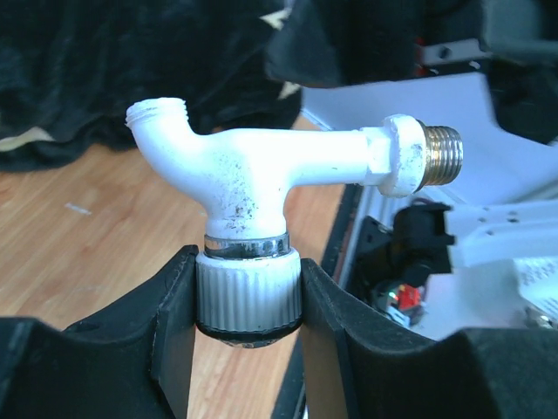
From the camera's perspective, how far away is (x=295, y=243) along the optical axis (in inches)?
20.85

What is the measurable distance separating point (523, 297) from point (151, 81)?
2.521ft

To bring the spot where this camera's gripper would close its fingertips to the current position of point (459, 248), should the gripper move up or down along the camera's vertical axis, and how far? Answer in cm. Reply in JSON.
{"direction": "down", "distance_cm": 2.4}

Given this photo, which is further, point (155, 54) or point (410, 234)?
point (410, 234)

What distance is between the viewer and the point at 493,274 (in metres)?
0.744

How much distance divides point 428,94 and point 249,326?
2.171ft

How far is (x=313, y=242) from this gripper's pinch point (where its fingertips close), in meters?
0.405

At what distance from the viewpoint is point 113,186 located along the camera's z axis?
42.8cm

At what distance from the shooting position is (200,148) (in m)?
0.117

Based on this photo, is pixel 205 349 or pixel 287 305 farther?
pixel 205 349

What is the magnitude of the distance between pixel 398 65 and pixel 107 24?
0.258 m

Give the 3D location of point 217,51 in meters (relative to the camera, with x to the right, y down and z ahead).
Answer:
(-0.069, -0.174, 0.413)

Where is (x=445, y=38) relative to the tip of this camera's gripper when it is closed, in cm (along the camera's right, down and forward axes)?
(9.8, -10.9, 5.4)

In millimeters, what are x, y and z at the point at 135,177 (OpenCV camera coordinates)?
(-176, -39, 449)

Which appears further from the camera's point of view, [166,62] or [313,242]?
[313,242]

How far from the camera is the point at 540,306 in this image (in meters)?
0.726

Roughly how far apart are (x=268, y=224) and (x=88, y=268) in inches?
12.78

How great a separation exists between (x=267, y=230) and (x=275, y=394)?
0.357 metres

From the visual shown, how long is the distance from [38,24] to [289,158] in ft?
0.933

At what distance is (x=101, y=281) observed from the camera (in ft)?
1.226

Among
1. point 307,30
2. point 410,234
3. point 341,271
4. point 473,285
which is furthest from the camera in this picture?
point 473,285

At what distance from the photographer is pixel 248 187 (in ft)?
0.380

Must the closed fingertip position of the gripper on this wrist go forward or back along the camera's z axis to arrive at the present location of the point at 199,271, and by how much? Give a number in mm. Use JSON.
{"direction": "back", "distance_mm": 28}

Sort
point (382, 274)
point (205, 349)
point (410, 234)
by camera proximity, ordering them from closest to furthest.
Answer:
point (205, 349) → point (410, 234) → point (382, 274)

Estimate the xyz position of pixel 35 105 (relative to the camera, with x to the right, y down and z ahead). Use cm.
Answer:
(-21.3, -9.1, 31.3)

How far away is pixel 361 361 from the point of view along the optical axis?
6.6cm

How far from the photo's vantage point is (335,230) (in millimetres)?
583
